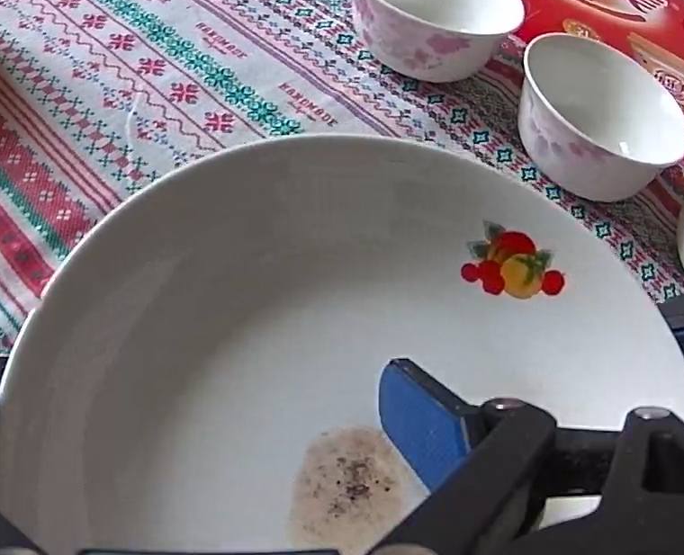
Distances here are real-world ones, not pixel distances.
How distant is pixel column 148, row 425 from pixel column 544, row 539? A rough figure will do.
99mm
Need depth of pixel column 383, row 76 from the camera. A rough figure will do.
392mm
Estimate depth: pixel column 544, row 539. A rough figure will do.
70mm
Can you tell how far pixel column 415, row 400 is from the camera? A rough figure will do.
137mm
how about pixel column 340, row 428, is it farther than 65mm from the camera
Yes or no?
yes
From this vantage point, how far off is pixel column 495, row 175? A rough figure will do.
182mm
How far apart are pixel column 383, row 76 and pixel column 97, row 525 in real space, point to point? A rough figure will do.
326mm
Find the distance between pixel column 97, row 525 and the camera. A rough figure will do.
127mm
